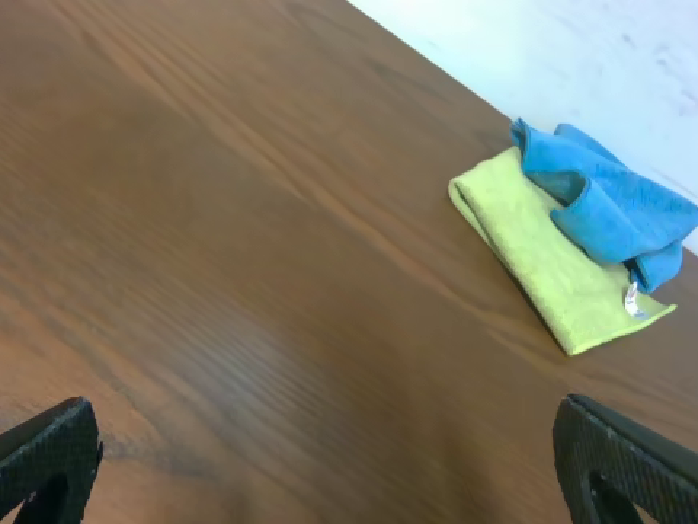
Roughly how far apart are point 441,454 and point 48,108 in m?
0.300

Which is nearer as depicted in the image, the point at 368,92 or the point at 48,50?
the point at 48,50

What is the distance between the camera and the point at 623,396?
1.208 feet

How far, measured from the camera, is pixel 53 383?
0.188 meters

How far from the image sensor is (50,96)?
0.887ft

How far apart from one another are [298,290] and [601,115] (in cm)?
46.7

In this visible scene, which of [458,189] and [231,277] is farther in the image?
[458,189]

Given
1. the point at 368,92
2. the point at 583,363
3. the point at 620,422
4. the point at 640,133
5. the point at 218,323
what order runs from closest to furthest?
the point at 620,422 → the point at 218,323 → the point at 583,363 → the point at 368,92 → the point at 640,133

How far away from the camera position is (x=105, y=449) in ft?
0.604

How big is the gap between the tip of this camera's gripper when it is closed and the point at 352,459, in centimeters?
15.3

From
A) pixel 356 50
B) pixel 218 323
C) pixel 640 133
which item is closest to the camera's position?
pixel 218 323

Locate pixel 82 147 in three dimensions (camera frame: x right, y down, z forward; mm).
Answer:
(-154, -66, 261)

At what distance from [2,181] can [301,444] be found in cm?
20.0

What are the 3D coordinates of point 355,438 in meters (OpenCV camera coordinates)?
(0.003, 0.090, 0.241)

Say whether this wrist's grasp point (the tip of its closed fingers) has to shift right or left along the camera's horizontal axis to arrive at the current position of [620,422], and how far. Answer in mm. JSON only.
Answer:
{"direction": "right", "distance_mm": 51}

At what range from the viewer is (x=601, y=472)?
7.9 cm

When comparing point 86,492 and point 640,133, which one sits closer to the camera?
point 86,492

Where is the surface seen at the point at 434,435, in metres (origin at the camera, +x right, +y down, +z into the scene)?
(0.047, 0.096, 0.265)

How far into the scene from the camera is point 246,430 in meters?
0.216

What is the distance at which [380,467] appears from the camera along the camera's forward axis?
0.238 m

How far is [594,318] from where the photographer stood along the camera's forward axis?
389mm

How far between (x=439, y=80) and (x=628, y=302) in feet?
1.012

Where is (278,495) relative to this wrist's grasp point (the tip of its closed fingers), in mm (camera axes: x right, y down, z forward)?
(-25, 69, 112)

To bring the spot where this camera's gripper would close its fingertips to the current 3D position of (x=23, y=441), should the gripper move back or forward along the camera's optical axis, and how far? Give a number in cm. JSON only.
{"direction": "back", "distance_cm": 2.1}

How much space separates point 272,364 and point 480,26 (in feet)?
1.593

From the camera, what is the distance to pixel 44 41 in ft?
0.963

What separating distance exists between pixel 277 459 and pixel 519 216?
0.295m
